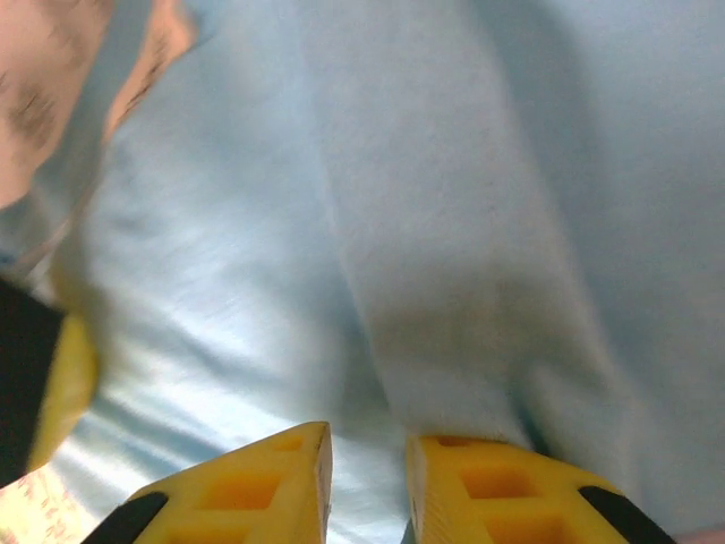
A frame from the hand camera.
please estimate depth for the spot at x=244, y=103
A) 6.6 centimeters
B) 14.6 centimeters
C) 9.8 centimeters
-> C
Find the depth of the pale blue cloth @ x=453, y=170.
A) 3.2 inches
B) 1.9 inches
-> A
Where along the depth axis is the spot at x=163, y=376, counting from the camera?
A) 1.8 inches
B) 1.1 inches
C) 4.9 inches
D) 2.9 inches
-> C
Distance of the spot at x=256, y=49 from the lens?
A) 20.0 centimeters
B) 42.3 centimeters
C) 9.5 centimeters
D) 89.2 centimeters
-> C
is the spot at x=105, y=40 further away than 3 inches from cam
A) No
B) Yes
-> B
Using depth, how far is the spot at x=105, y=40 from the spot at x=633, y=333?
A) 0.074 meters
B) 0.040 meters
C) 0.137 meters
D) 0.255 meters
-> C
